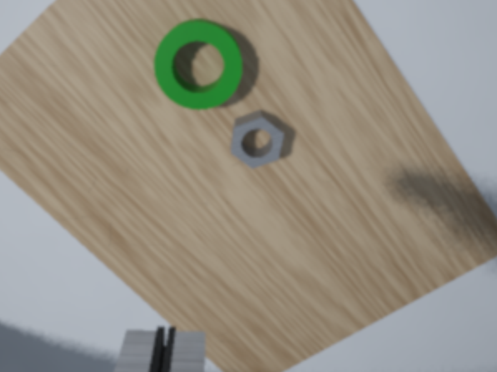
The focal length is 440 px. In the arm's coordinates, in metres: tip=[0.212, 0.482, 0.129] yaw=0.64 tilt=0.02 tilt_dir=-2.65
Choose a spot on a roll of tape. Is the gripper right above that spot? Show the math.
Roll of tape: pixel (190, 90)
Going straight down, the gripper lands at: (207, 103)
Error right in the image ≈ -0.010 m
Error up in the image ≈ 0.012 m
Image right, in the arm's axes = (cos(yaw), sin(yaw)) = (cos(0.64), sin(0.64)) = (0.802, 0.597)
Image up, in the arm's axes = (-sin(yaw), cos(yaw)) = (-0.597, 0.802)
Move = error right × image right + error up × image up = -0.010 × (0.802, 0.597) + 0.012 × (-0.597, 0.802) = (-0.015, 0.004) m
New position = tip + move = (0.212, 0.482) + (-0.015, 0.004) = (0.197, 0.486) m
Length of the move = √((-0.015)² + 0.004²) = 0.016 m
Lined up (within 0.02 m)? 0.016 < 0.02, so yes
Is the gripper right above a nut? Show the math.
Nut: pixel (261, 151)
Going straight down, the gripper lands at: (207, 103)
Error right in the image ≈ 0.039 m
Error up in the image ≈ -0.030 m
Image right, in the arm's axes = (cos(yaw), sin(yaw)) = (cos(0.64), sin(0.64)) = (0.802, 0.597)
Image up, in the arm's axes = (-sin(yaw), cos(yaw)) = (-0.597, 0.802)
Move = error right × image right + error up × image up = 0.039 × (0.802, 0.597) + (-0.030) × (-0.597, 0.802) = (0.049, -0.001) m
New position = tip + move = (0.212, 0.482) + (0.049, -0.001) = (0.261, 0.481) m
Length of the move = √(0.049² + (-0.001)²) = 0.049 m
Lined up (within 0.02 m)? 0.049 ≥ 0.02, so no
